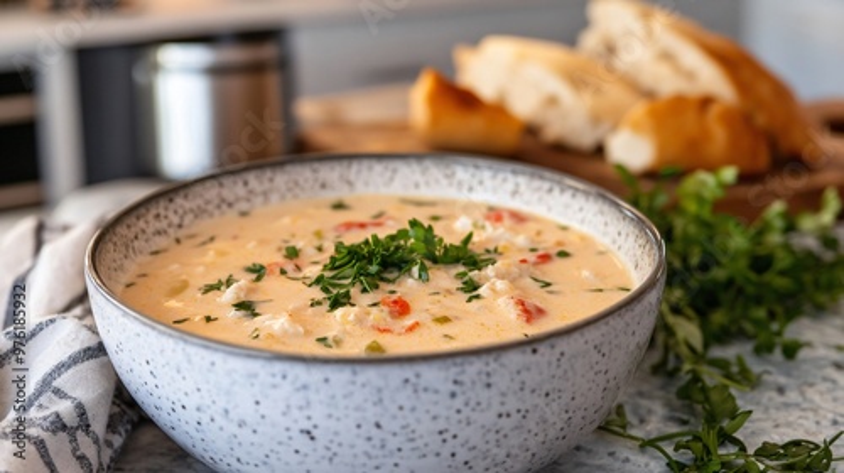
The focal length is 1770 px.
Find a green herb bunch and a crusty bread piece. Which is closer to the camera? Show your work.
Green herb bunch: pixel (394, 260), depth ≈ 57.0 cm
Crusty bread piece: pixel (547, 88), depth ≈ 98.7 cm
Comparison: 57.0 < 98.7
Answer: green herb bunch
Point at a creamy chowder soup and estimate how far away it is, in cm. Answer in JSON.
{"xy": [373, 276], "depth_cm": 56.2}
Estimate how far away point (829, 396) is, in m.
0.597
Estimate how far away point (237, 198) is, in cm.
64.5
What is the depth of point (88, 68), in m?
1.395
